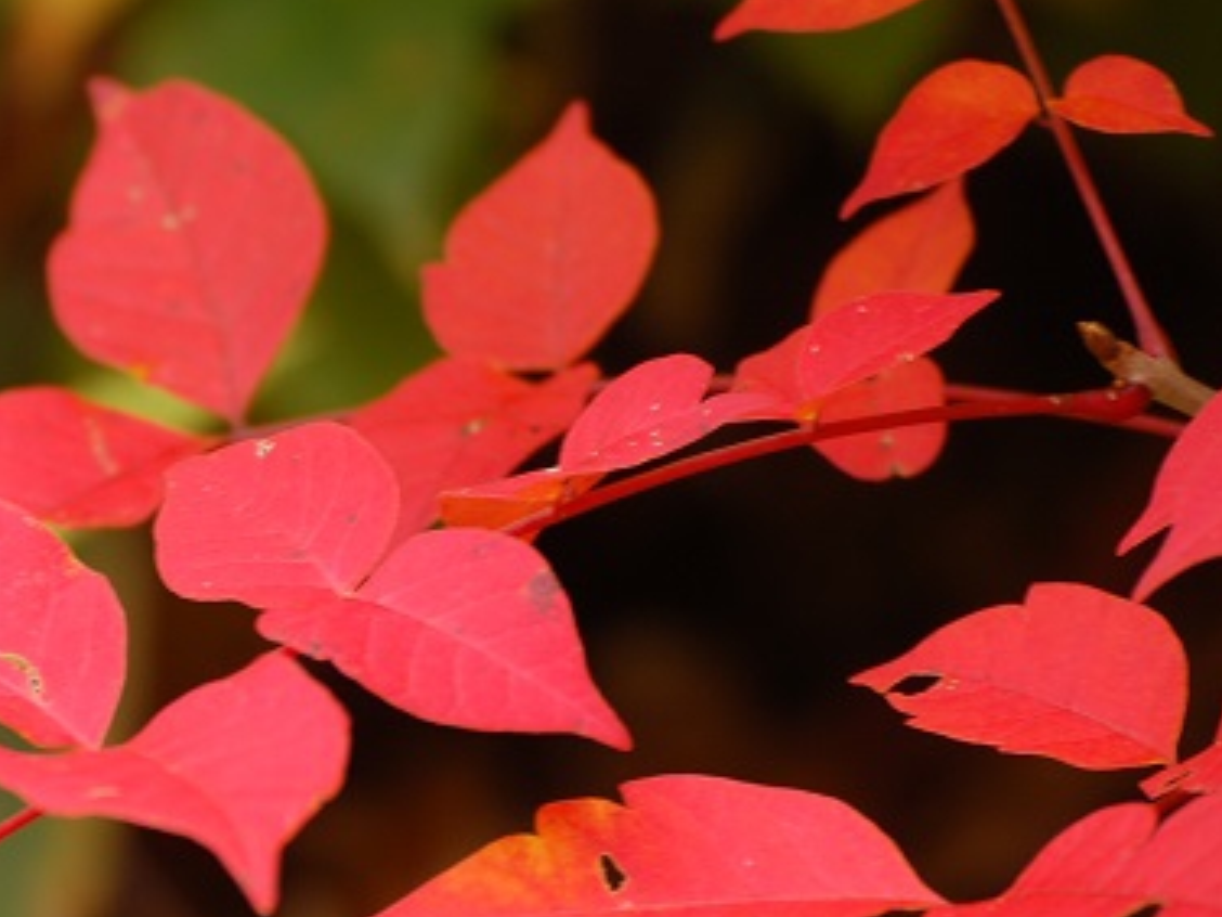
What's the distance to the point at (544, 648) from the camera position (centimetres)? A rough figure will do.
33
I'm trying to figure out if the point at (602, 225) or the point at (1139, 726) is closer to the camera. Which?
point at (1139, 726)
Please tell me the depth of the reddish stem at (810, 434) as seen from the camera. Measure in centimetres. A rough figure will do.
37
